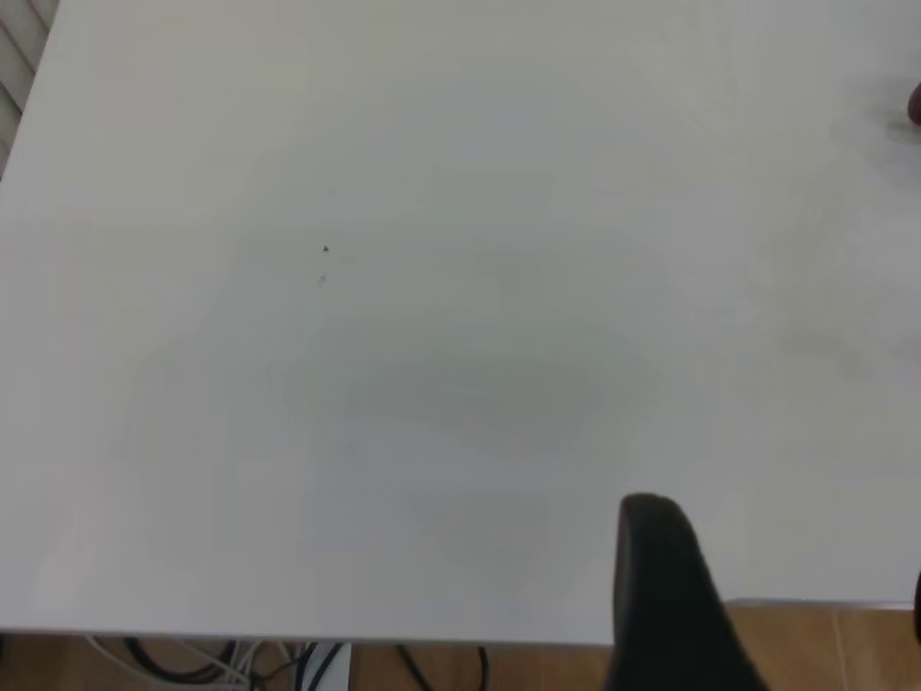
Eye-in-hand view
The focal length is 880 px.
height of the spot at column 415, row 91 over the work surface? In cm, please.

The spot at column 415, row 91 is 0.0 centimeters above the work surface.

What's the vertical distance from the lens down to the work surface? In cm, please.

The camera is 47.1 centimeters above the work surface.

